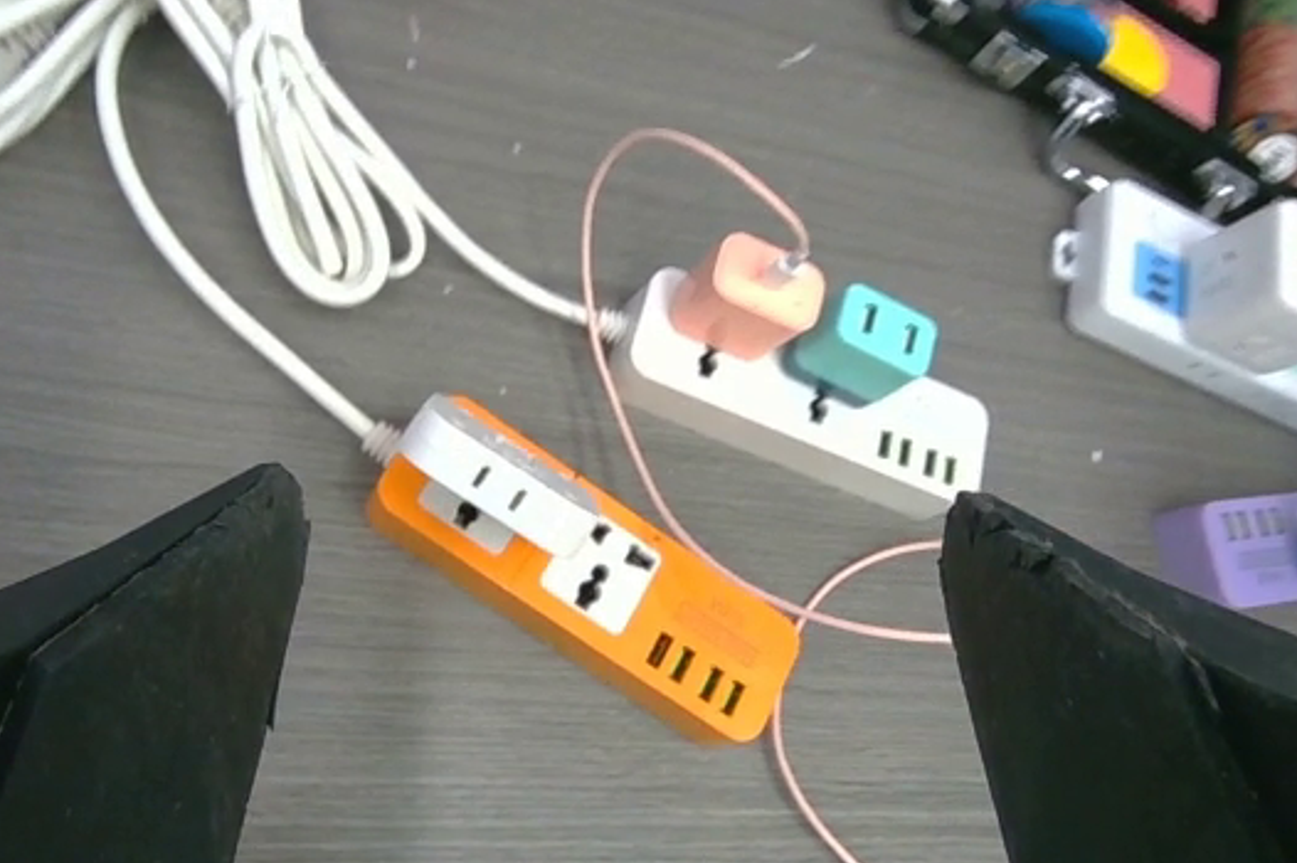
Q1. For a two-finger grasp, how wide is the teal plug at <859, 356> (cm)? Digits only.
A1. 4.4

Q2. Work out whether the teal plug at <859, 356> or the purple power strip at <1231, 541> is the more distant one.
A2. purple power strip

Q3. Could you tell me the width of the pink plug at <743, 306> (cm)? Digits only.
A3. 4.7

